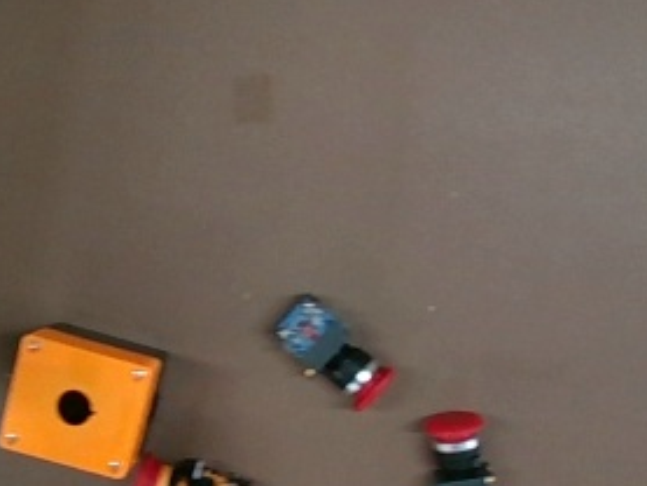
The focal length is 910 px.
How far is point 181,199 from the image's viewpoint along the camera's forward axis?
1.922 ft

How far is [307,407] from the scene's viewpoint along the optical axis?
1.938 feet

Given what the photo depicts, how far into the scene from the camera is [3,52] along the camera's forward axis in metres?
0.582

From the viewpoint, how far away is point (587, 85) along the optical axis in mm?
582

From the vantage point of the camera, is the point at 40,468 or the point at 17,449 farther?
the point at 40,468

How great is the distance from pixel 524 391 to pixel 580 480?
73 mm

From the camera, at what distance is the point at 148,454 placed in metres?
0.589

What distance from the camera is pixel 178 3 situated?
1.906 ft

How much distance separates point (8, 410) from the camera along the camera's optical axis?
1.752 feet

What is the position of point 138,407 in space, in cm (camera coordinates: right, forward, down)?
(-11.1, 53.8, 9.9)

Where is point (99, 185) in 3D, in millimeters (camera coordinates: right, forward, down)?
(-143, 585, -36)

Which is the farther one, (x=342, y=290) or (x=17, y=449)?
(x=342, y=290)

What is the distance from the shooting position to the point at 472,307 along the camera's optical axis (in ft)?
1.929

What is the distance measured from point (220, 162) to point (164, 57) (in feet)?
0.241

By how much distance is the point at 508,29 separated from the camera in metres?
0.581

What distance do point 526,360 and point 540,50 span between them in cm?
19.8

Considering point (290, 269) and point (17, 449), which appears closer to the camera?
point (17, 449)

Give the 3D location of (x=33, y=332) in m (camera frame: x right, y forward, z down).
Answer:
(-0.173, 0.538, 0.054)

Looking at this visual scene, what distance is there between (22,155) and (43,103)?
3.5 centimetres

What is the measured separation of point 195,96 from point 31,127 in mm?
106
